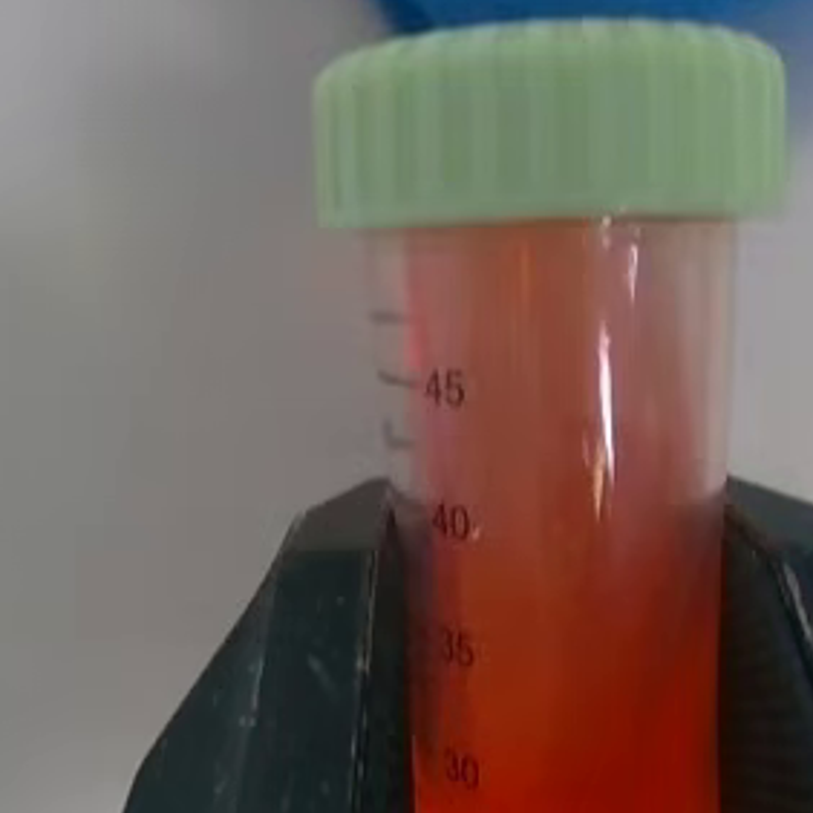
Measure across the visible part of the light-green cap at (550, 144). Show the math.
Real size ≈ 1.3 cm
Edge pixels: (547, 22), (552, 221)
Size in the image = √((552 - 547)² + (221 - 22)²) = 199 px
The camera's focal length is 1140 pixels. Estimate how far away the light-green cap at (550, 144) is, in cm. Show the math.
Depth = focal length × real size / size in the image = 1140 × 1.3 / 199 = 7.4 cm
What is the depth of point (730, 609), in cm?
8.3
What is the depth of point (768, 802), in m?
0.07
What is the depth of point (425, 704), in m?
0.09
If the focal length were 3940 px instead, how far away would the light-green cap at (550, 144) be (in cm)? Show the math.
Depth = focal length × real size / size in the image = 3940 × 1.3 / 199 = 25.7 cm
